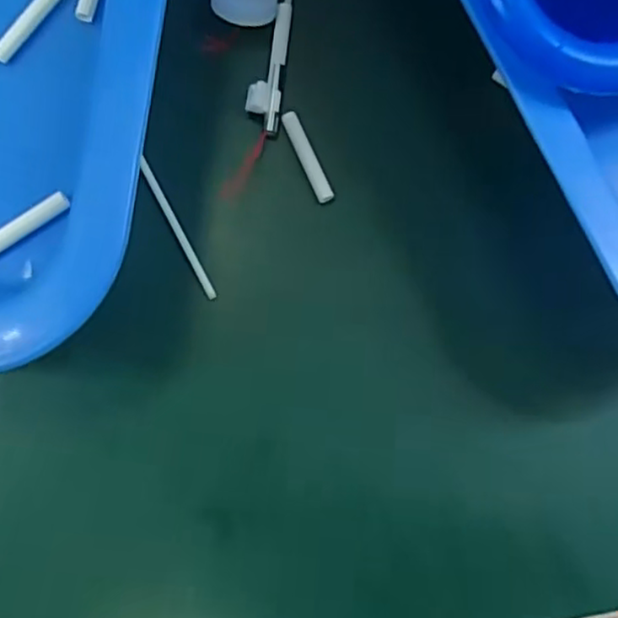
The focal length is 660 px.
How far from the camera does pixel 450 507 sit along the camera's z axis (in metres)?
0.202

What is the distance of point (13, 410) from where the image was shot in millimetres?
202

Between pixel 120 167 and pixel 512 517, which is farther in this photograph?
pixel 512 517

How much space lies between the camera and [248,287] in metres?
0.208

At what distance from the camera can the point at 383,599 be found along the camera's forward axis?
0.639 feet

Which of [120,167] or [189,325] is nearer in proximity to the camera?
[120,167]

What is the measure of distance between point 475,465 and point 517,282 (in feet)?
0.192

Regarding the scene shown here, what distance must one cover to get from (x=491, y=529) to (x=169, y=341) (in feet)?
0.373

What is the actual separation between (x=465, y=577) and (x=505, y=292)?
8.7cm

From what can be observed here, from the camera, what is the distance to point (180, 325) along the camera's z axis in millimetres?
206

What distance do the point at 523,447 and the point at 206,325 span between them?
0.105m

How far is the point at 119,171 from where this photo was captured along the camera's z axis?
0.151 metres

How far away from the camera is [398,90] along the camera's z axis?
210mm

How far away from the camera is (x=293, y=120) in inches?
8.16

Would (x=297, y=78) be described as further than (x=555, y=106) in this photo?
Yes

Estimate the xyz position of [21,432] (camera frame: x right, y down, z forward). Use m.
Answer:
(-0.089, 0.038, 0.203)

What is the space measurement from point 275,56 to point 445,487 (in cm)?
14.7

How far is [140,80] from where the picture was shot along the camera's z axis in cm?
15.2

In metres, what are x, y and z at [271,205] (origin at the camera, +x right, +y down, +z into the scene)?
(-0.012, -0.033, 0.209)

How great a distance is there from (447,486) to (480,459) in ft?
0.044

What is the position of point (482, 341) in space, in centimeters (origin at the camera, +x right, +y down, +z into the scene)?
(5.5, 1.0, 20.9)
